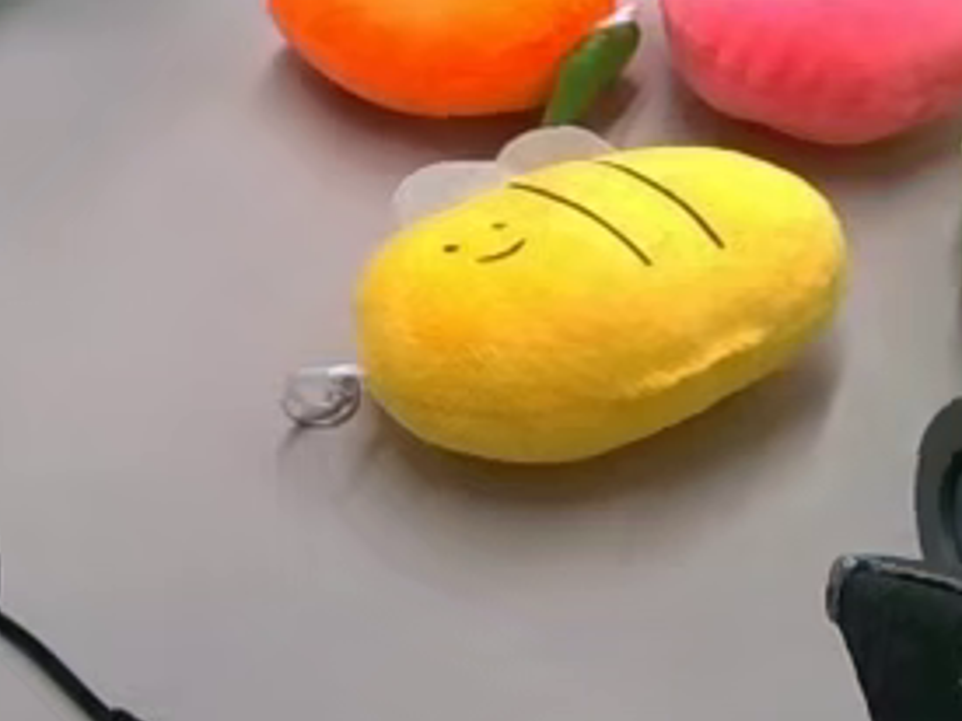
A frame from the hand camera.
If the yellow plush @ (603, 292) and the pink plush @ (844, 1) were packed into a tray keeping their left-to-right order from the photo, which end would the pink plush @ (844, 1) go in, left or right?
Right

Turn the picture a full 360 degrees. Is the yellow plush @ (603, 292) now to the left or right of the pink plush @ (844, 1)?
Left

